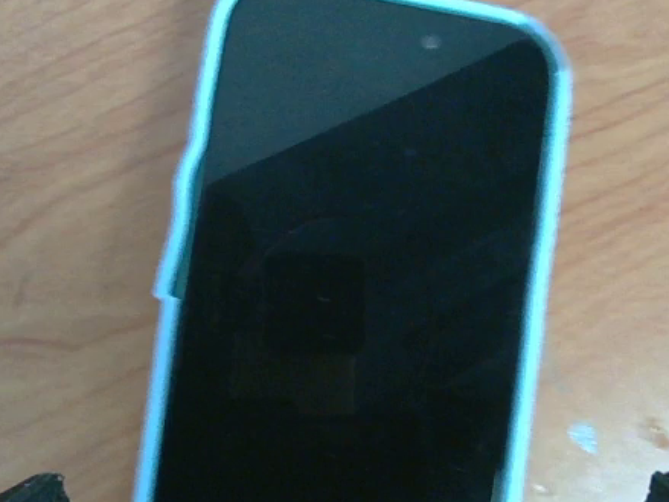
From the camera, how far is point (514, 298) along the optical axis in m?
0.12

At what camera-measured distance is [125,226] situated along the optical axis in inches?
5.04

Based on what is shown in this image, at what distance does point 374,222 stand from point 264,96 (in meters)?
0.03

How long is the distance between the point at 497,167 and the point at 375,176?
0.085ft

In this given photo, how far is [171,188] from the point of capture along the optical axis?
130 mm

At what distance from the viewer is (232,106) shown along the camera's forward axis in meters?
0.12

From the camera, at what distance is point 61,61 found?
0.427 ft

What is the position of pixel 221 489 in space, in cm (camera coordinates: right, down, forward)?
(-2.2, 4.7, 11.5)

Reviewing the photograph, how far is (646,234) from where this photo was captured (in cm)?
13.9

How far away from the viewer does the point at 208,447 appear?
0.12 meters

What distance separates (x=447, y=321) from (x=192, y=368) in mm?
52

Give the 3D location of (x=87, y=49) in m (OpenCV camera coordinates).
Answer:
(-0.053, -0.043, 0.131)

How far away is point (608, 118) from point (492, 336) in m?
0.06

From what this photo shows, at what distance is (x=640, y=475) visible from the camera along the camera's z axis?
0.438 ft

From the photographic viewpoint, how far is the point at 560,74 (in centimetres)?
12.7

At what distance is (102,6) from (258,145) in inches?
1.90

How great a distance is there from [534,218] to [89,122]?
9.6cm

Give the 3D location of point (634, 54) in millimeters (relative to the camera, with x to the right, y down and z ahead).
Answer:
(72, -47, 143)
